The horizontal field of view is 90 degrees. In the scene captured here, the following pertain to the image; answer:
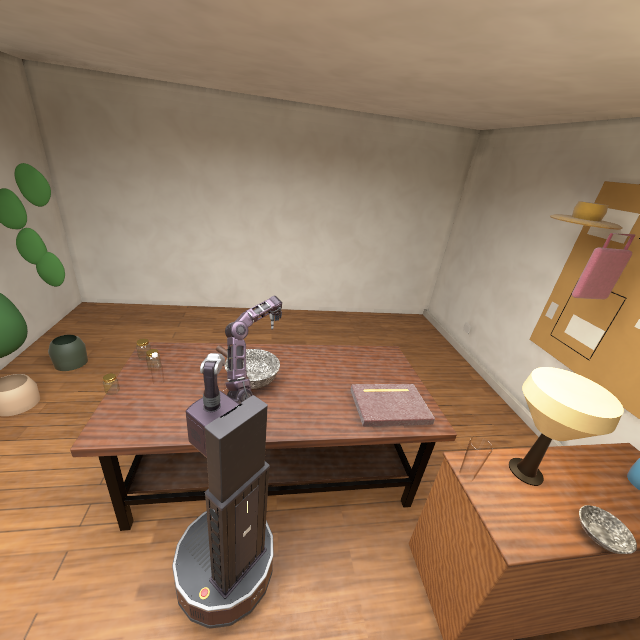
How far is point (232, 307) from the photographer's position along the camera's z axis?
15.867 ft

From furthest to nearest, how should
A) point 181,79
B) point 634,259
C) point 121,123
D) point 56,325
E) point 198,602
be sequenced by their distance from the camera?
point 56,325
point 121,123
point 181,79
point 634,259
point 198,602

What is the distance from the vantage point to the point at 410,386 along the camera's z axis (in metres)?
2.239

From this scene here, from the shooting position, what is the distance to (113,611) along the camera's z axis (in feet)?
5.379

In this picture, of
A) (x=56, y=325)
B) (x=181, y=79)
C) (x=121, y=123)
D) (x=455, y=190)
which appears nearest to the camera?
(x=181, y=79)

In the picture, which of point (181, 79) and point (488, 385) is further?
point (488, 385)

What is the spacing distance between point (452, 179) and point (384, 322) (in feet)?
7.262

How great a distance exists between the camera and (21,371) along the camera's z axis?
10.210 feet

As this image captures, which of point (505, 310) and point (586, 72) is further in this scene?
point (505, 310)

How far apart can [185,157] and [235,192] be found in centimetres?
67.1

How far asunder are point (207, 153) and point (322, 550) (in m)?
4.146

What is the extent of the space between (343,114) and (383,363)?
10.290ft

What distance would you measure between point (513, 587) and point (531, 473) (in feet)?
1.636

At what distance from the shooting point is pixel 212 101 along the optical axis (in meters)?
3.633

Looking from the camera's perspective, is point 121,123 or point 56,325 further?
point 56,325

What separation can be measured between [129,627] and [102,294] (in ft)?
13.162

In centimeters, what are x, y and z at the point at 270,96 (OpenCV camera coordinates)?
(-55.9, -252.2, 362.0)

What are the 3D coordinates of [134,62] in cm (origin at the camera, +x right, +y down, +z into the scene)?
(-158.3, -219.8, 273.8)

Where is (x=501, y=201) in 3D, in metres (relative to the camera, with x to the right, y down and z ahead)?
(2.139, -1.397, 3.781)

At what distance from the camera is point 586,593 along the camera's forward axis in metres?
1.547

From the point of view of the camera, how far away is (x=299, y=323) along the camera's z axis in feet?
15.168

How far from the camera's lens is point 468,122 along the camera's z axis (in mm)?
3690

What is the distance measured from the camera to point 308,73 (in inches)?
93.00
